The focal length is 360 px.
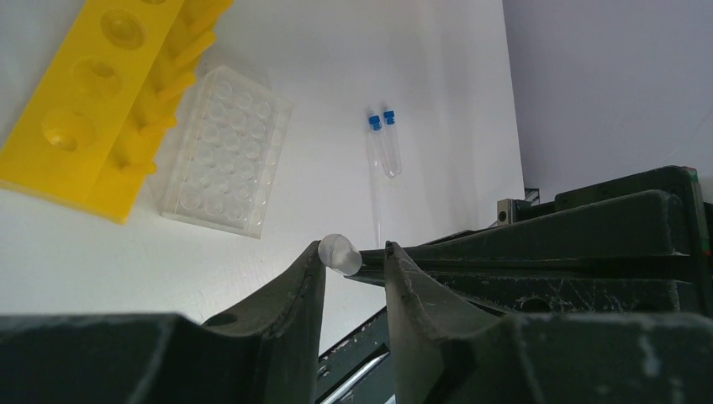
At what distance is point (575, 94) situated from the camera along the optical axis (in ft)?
2.299

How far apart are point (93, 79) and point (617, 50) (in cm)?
77.3

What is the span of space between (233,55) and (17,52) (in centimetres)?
15.1

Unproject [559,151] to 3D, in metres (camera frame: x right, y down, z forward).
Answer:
(0.425, -0.109, 0.758)

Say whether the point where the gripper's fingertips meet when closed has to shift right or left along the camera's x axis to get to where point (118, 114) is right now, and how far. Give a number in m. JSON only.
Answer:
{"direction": "left", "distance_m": 0.133}

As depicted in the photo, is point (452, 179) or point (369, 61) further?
point (452, 179)

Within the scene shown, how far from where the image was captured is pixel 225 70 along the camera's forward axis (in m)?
0.329

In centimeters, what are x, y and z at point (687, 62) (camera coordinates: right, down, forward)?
(53.0, -22.6, 57.7)

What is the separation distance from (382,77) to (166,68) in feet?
0.882

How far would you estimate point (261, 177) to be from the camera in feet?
1.175

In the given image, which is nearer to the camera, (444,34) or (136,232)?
(136,232)

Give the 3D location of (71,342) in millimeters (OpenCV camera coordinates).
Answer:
(-26, 12, 32)

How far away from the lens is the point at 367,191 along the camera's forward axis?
457 millimetres

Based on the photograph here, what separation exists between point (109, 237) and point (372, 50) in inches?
13.87

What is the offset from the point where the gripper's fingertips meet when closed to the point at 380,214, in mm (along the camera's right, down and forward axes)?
(31, -4, 326)

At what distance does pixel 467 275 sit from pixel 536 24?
74.6 cm

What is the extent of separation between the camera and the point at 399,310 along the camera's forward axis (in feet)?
0.294

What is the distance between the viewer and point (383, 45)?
0.469 m

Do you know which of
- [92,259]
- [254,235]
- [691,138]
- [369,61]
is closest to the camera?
[92,259]

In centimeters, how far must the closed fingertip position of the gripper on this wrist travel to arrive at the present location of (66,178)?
15.7

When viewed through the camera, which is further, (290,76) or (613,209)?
(290,76)

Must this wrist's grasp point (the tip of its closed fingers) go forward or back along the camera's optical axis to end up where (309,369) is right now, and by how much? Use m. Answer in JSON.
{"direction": "back", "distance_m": 0.056}

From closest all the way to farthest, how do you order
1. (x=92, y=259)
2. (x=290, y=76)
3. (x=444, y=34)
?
(x=92, y=259)
(x=290, y=76)
(x=444, y=34)

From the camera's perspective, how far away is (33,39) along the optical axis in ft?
0.790

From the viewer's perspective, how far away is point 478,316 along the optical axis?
0.237 feet

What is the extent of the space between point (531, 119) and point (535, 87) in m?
0.067

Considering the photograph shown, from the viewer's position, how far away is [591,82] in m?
0.676
